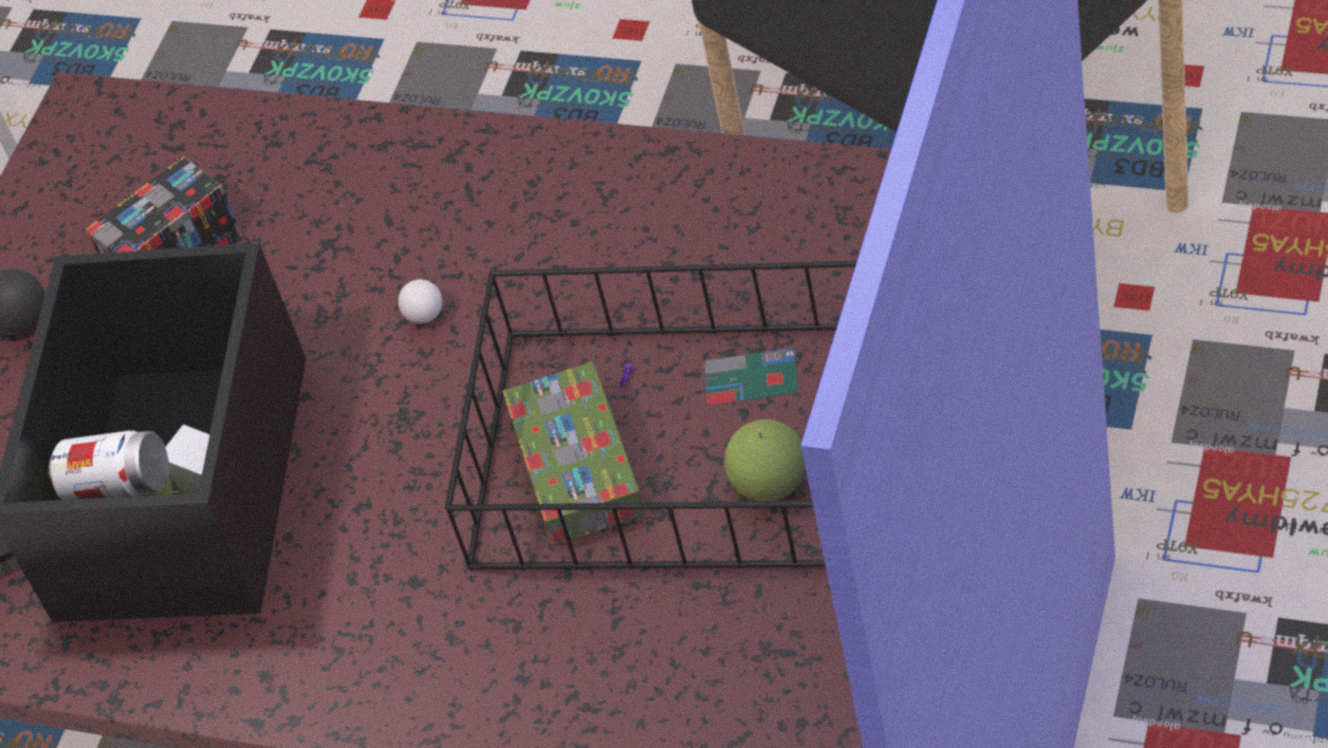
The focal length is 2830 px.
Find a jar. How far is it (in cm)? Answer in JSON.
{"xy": [109, 466], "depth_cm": 253.6}
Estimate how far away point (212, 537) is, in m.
2.49
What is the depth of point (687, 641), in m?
2.48
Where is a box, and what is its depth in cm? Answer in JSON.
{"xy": [573, 450], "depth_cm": 259.1}
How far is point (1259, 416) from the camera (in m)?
3.38
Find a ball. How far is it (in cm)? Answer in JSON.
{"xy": [420, 301], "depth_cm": 273.9}
